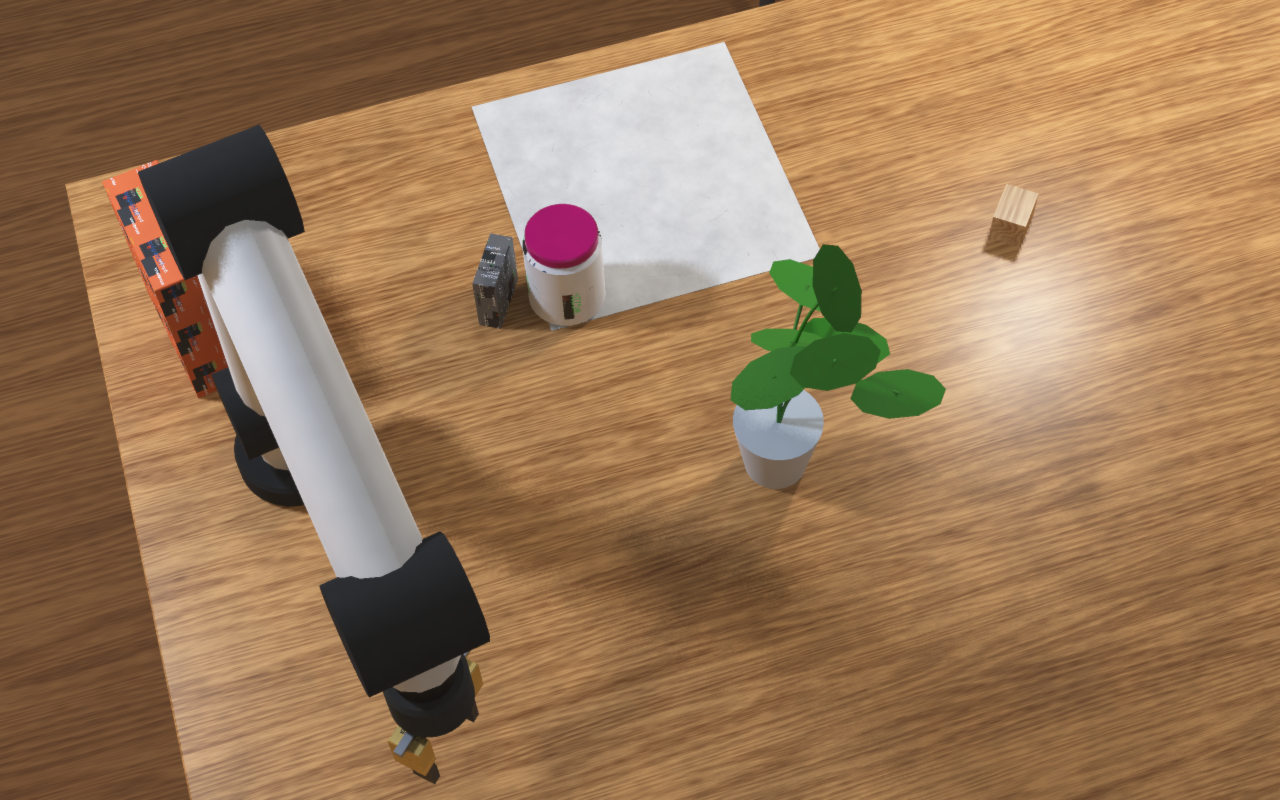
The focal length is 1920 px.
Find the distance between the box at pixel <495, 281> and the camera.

212 cm

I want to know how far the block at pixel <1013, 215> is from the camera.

221 cm

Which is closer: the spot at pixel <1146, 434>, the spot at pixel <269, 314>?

The spot at pixel <269, 314>

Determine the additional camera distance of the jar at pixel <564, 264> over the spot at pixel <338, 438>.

55 cm

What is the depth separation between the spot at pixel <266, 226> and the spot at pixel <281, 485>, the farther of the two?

47 cm

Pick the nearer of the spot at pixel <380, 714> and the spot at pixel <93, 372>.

The spot at pixel <380, 714>

